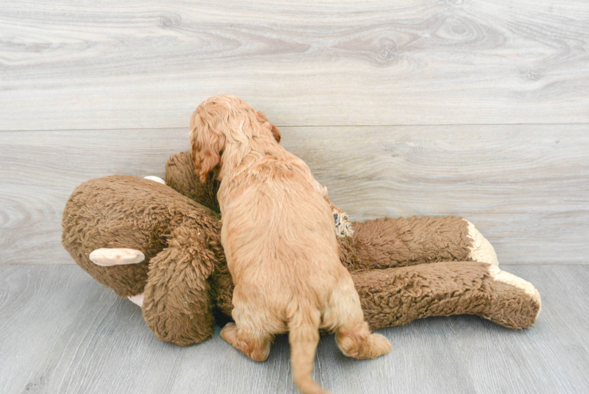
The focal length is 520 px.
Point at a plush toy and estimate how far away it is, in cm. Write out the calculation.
Position in the image: (199, 279)
Endpoints: (62, 236), (538, 293)
Size in the image = √((538 − 62)² + (293 − 236)²) = 479 px
Real size ≈ 64.0 cm
Distance from the camera = focal length × real size / size in the image = 520 × 64.0 / 479 = 69.5 cm
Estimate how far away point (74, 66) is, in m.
0.75
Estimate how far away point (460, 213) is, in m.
0.83
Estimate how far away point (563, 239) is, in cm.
85.0
